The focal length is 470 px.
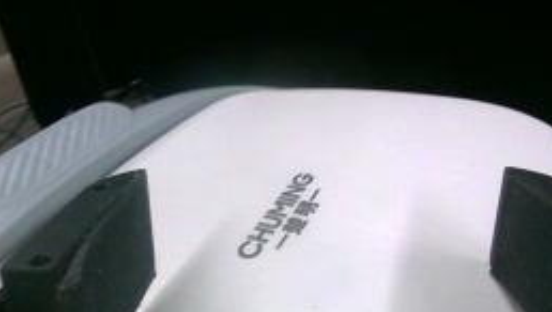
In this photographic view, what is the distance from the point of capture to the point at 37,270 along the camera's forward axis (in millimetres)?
63

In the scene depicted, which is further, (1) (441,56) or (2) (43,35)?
(2) (43,35)

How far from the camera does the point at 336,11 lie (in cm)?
121.2

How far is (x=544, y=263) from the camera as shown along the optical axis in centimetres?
8.3

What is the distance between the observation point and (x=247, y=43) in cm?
142.6

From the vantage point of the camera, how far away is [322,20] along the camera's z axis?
1.248 meters

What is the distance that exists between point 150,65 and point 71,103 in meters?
0.301

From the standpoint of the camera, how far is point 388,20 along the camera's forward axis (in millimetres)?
1147

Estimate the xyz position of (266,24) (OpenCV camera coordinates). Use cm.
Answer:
(-2.7, -37.9, 134.9)

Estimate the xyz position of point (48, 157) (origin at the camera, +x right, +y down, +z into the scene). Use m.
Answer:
(-0.079, 0.000, 0.162)

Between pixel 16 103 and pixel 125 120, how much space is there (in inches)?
75.22

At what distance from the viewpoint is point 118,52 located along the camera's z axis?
64.28 inches

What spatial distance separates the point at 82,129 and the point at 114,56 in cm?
156.3

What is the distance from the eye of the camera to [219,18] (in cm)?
141.8

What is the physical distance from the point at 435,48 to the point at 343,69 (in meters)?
0.266

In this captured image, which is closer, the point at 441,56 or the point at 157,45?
the point at 441,56

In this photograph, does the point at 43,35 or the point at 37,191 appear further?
the point at 43,35

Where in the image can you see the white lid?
[339,263]
